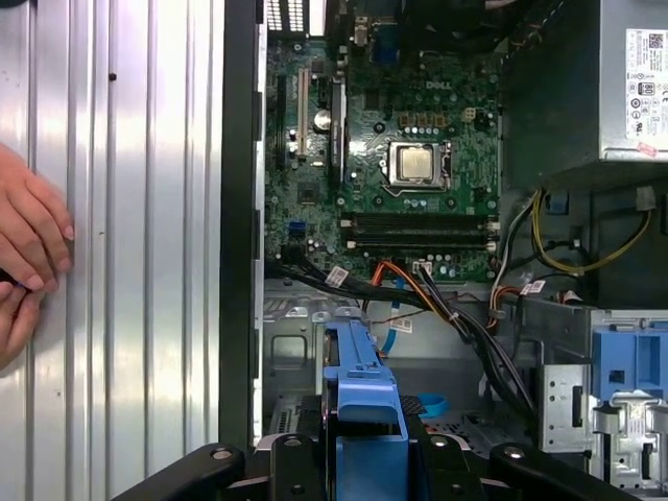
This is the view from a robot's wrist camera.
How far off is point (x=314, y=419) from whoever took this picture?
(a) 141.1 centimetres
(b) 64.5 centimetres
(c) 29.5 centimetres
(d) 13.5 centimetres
(d)
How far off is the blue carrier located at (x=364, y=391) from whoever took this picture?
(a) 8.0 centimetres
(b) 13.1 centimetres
(b)
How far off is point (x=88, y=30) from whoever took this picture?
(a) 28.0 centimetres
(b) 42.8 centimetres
(b)
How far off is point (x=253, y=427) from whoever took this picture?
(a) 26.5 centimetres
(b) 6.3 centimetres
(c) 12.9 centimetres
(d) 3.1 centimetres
(a)
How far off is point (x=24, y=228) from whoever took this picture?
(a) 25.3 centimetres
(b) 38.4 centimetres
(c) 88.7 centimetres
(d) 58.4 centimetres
(b)
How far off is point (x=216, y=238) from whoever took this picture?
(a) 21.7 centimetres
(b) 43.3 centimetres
(b)
